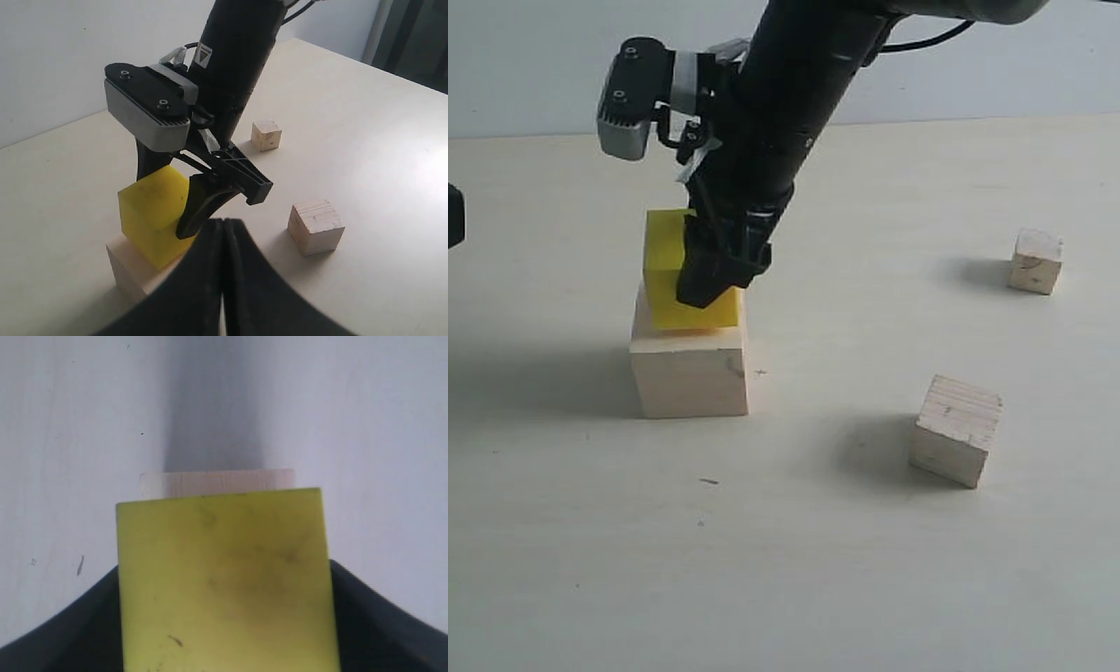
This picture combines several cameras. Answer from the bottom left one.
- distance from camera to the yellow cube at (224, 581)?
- roughly 97 millimeters
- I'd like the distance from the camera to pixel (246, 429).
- roughly 257 millimeters
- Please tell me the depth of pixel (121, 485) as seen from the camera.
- roughly 250 millimeters
